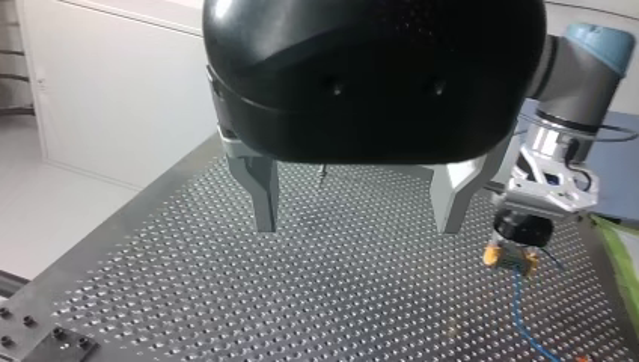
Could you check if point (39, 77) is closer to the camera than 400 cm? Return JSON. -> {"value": true}
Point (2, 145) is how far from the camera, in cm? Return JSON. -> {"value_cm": 208}
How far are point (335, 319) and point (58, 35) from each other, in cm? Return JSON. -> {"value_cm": 163}
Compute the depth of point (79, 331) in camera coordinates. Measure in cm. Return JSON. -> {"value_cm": 51}
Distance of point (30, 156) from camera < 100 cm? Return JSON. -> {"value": false}
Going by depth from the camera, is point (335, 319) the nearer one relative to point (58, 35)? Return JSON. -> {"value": true}
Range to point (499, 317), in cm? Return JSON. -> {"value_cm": 65}
